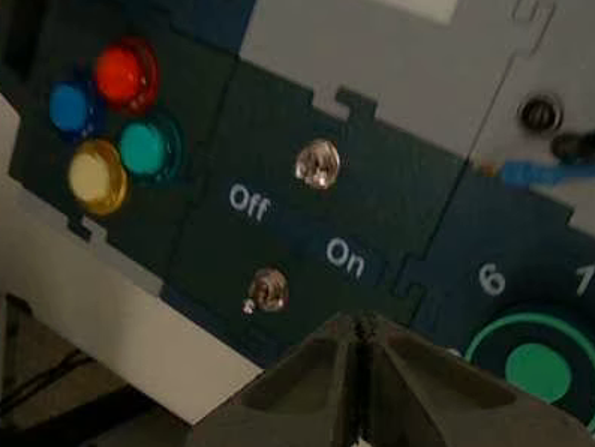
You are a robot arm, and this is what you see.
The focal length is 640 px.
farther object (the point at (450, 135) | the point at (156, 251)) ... The point at (156, 251).
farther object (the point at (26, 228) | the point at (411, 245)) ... The point at (26, 228).
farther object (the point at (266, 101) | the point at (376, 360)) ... The point at (266, 101).
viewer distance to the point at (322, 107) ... 0.232 m.
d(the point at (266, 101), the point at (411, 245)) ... 0.079 m.
